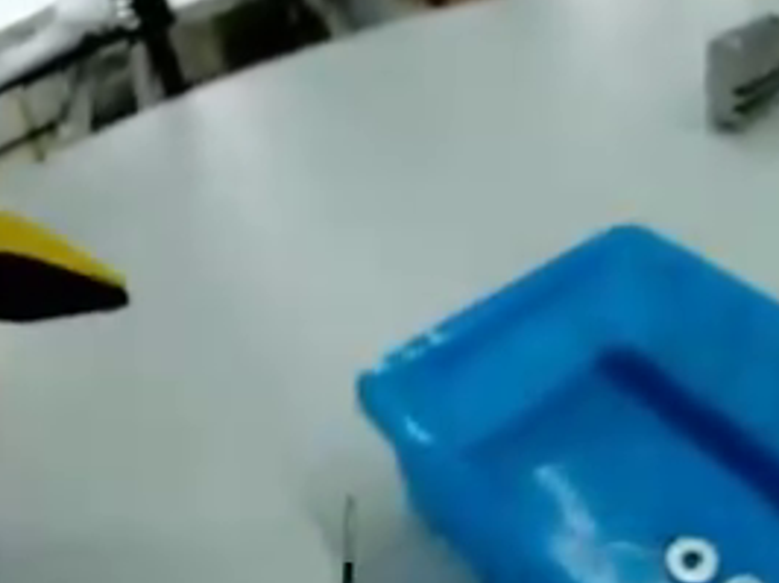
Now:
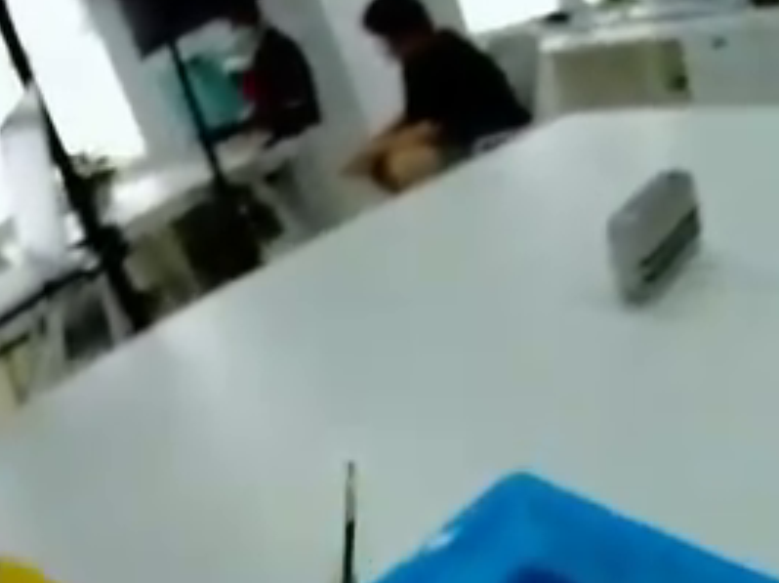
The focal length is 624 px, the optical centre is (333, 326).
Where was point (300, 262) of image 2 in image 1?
[352, 47]
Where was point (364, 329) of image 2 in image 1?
[427, 105]
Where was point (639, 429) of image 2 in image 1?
[731, 242]
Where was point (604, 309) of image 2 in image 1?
[688, 131]
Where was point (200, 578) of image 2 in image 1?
[222, 324]
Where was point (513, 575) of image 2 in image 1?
[601, 354]
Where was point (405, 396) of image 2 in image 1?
[472, 168]
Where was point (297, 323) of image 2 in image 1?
[352, 95]
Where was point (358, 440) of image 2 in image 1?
[417, 202]
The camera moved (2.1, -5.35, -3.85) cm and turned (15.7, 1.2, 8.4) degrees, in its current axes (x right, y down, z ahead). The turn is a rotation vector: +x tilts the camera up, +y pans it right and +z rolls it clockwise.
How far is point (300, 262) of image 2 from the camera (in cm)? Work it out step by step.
Match in image 1: (352, 47)
Lens distortion: too large to triangulate
Depth ≈ 80.0 cm
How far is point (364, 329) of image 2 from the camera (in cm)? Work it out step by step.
Match in image 1: (427, 105)
Lens distortion: too large to triangulate
Depth ≈ 55.0 cm
